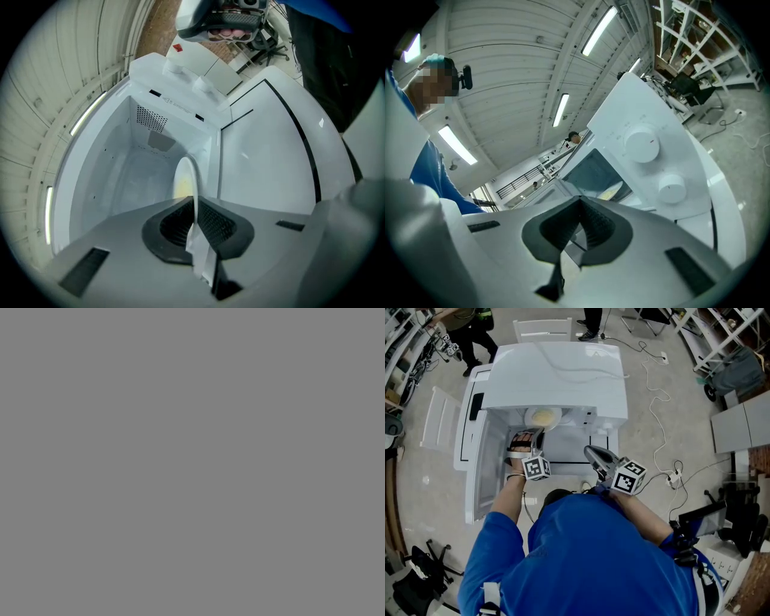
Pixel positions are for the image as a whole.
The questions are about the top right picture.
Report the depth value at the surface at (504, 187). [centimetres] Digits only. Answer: 396
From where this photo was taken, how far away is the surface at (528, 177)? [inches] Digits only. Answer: 181
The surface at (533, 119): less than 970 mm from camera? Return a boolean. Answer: false
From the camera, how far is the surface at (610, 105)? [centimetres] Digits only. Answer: 10
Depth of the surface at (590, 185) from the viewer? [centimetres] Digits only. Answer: 45
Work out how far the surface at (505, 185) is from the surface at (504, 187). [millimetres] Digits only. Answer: 227
